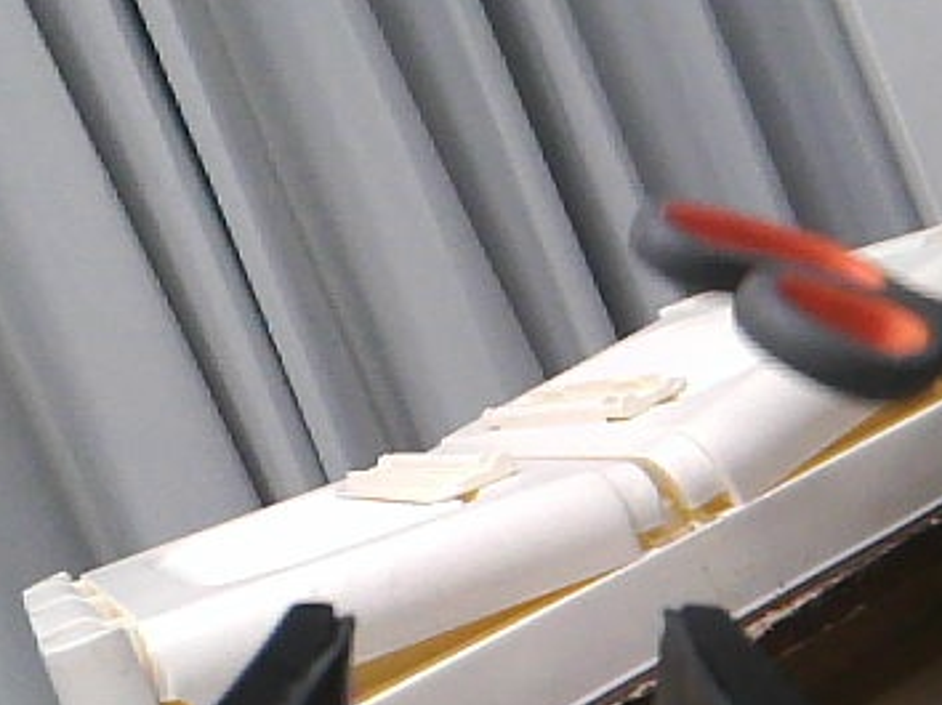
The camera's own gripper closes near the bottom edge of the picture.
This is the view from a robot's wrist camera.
How far do I need to slide sideways to line up with the scissors, in centimetres? No need to be exact.
=> 7 to the right
Along the gripper's forward direction, how far do the fingertips have left to the scissors, in centimetres? No need to be exact.
=> 17
